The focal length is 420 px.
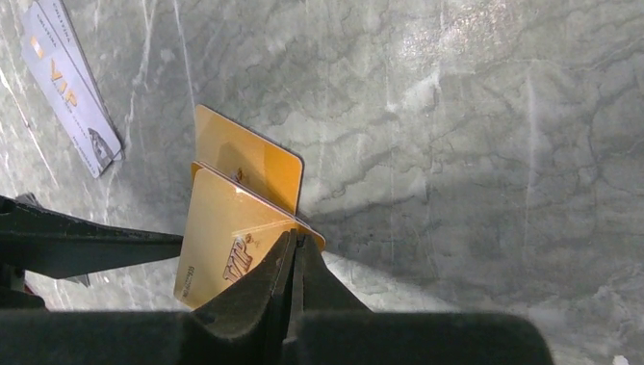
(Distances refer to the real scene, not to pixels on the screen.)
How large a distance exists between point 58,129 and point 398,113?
0.241m

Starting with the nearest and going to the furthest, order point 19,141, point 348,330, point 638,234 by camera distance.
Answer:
point 348,330 < point 638,234 < point 19,141

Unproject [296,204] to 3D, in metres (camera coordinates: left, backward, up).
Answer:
(0.009, -0.149, -0.008)

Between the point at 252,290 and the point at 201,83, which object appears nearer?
the point at 252,290

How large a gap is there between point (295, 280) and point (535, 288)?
0.063m

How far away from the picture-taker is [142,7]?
161 millimetres

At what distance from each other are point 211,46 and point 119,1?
55 mm

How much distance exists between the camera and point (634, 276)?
0.093 m

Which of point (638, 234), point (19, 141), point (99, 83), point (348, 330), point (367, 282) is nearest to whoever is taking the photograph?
point (348, 330)

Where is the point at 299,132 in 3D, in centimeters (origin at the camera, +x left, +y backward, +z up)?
(0.7, -13.7, 1.6)

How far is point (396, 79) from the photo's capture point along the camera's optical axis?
0.109 metres

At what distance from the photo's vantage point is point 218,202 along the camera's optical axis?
0.169 meters

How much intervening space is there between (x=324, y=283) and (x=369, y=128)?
48mm

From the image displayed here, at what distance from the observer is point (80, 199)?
28.7 centimetres

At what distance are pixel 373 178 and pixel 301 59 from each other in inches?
1.63

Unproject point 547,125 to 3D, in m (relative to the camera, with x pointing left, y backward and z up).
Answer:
(-0.049, -0.092, 0.012)

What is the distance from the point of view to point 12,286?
178mm

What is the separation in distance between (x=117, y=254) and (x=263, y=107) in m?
0.109

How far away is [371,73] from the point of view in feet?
0.370

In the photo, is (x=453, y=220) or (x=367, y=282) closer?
(x=453, y=220)

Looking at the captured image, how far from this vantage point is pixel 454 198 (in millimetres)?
112

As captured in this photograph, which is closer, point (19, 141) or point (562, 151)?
point (562, 151)

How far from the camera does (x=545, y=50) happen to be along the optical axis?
87mm
